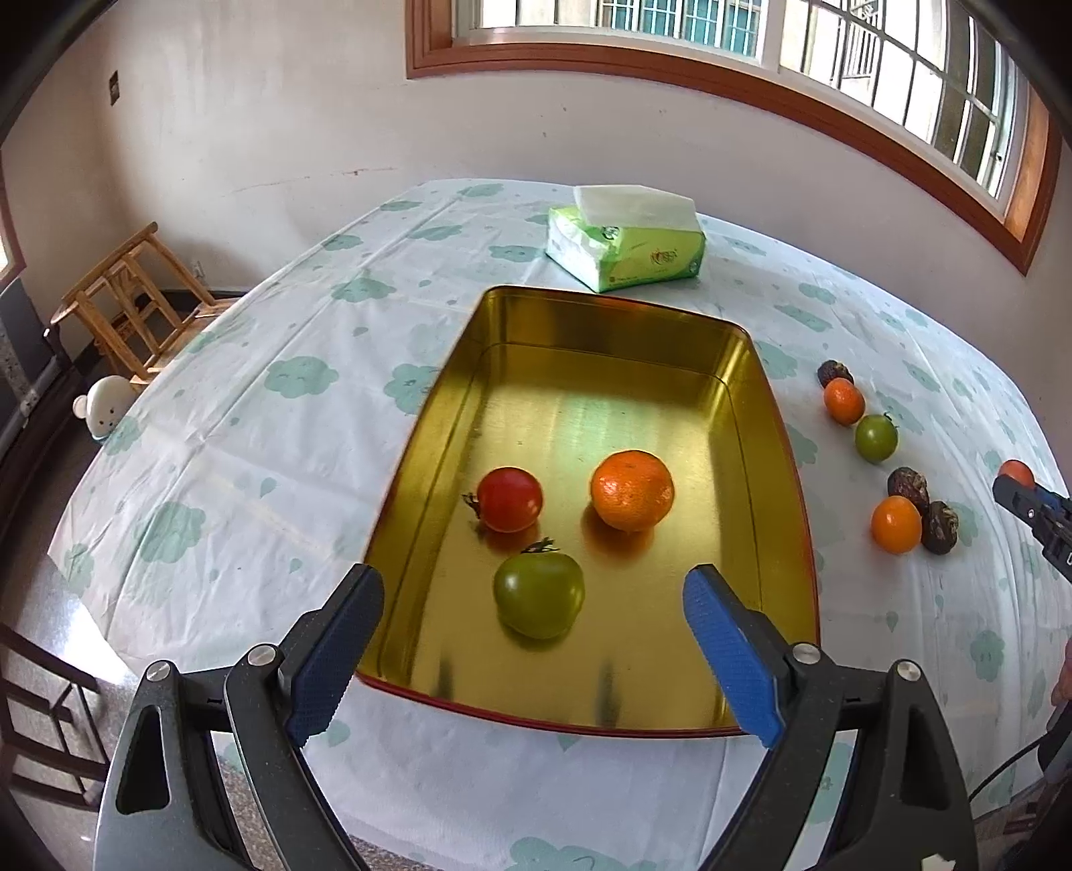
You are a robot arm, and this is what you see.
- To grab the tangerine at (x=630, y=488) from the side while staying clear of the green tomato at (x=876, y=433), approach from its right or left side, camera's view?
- left
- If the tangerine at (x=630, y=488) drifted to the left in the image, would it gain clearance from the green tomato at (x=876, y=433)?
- yes
